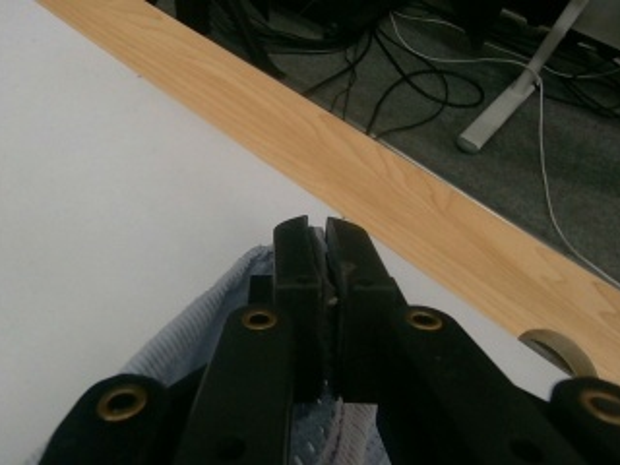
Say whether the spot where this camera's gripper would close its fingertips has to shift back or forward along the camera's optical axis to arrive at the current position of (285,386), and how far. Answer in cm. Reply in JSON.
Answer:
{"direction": "back", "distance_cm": 5.5}

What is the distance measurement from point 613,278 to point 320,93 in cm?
95.5

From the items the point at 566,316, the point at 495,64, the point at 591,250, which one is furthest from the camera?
the point at 495,64

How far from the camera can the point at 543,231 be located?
119.2 centimetres

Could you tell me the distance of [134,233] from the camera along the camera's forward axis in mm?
244

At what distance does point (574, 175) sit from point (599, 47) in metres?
0.578

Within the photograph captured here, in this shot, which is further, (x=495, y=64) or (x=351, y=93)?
(x=495, y=64)

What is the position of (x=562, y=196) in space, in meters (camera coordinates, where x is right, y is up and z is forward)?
(0.728, 0.104, 1.280)

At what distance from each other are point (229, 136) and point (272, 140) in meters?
0.034

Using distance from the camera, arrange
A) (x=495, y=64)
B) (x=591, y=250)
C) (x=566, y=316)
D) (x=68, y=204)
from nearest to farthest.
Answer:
(x=68, y=204) < (x=566, y=316) < (x=591, y=250) < (x=495, y=64)

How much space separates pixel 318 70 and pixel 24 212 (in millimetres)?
1319

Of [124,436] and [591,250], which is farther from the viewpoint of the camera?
[591,250]

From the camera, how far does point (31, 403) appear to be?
0.604ft

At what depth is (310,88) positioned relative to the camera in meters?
1.370

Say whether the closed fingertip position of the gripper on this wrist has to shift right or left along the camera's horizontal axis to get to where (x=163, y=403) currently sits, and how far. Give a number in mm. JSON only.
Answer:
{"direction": "left", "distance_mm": 19}

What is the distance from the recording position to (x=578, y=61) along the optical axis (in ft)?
5.561

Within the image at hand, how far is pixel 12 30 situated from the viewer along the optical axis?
1.087 ft

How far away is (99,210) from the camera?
249 mm

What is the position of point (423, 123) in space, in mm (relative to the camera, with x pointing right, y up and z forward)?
(354, 347, 1366)

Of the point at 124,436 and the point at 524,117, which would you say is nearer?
the point at 124,436

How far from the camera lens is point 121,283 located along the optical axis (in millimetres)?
225

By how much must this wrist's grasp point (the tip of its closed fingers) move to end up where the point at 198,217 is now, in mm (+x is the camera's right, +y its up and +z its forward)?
(-69, 15, 145)

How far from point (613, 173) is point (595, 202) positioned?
164 mm

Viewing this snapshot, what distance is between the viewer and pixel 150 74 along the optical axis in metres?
0.356

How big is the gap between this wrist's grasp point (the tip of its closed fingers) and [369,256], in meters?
0.025

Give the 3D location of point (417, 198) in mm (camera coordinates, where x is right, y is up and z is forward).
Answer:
(80, 26, 325)

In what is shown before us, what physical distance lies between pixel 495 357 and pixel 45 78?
0.363m
